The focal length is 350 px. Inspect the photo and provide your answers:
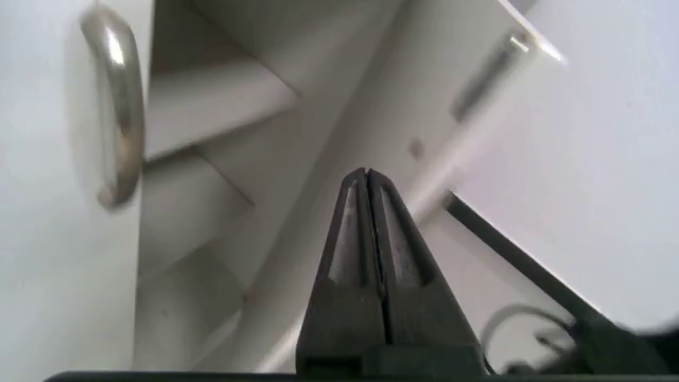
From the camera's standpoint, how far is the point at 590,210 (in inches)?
41.37

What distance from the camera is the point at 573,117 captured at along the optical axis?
0.98 meters

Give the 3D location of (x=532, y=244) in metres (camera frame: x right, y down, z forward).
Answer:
(0.622, 0.156, 1.097)

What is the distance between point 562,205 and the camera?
1051mm

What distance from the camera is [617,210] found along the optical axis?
3.364 feet

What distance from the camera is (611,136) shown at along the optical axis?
0.98m

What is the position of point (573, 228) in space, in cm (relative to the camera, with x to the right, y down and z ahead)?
(71.8, 10.0, 104.1)

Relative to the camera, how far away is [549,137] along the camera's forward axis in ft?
3.29

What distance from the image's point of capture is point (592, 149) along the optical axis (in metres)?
1.02

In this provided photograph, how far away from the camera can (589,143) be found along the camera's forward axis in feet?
3.35

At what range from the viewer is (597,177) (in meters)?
1.03
